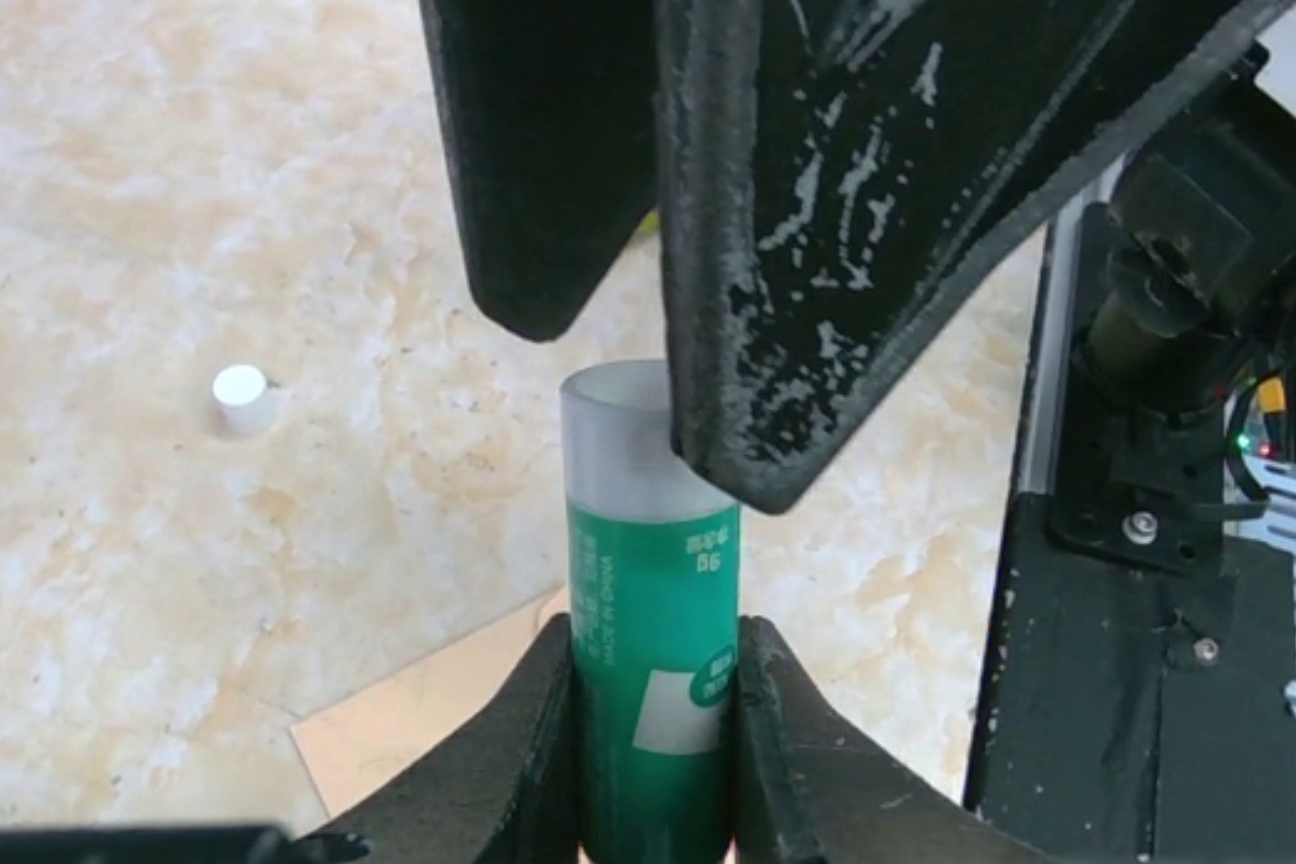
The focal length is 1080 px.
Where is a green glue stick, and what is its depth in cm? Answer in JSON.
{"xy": [656, 525], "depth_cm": 11.0}
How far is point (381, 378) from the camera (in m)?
0.447
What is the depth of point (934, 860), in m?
0.075
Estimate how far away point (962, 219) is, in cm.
8.4
